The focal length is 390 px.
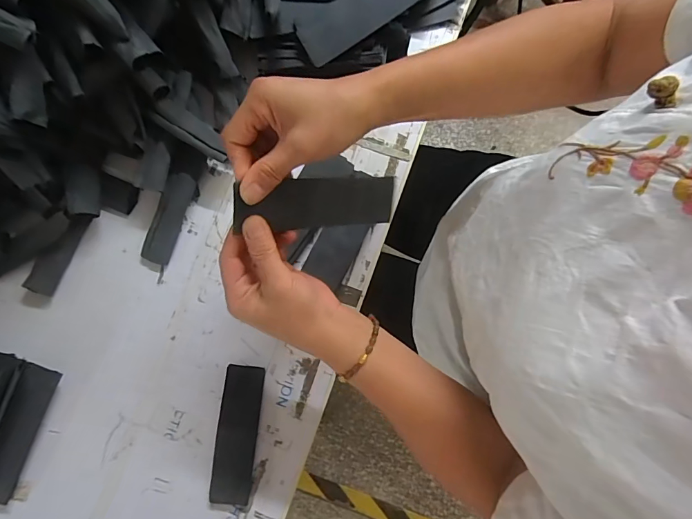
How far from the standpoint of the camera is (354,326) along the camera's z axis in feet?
1.11

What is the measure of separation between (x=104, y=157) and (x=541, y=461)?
0.56 m

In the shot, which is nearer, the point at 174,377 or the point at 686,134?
the point at 686,134

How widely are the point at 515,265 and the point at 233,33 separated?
1.350 ft

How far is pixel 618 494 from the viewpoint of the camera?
0.627ft

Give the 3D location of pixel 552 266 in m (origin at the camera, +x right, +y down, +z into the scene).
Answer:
(0.123, 0.004, 0.235)

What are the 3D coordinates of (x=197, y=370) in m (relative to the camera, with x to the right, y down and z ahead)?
(-0.176, 0.133, 0.470)

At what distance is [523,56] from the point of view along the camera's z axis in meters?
0.32

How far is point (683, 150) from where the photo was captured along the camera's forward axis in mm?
197

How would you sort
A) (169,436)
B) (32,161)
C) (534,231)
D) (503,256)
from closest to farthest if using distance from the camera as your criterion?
(534,231) → (503,256) → (32,161) → (169,436)

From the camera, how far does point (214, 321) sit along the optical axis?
0.48 meters

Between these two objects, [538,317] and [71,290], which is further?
[71,290]

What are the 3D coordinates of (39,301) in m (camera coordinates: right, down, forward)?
(-0.381, 0.052, 0.490)

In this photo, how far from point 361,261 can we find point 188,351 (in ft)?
0.77

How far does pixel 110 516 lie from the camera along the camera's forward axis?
17.96 inches

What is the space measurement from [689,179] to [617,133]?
4.6 centimetres

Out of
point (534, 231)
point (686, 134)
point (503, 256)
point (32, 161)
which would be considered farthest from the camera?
point (32, 161)

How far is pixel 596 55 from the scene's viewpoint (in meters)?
0.32

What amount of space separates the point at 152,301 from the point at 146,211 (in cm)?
11.3

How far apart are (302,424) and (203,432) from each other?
116mm

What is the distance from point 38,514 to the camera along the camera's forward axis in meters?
0.46

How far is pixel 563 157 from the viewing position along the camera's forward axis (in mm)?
245

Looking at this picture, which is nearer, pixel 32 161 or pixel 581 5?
pixel 581 5
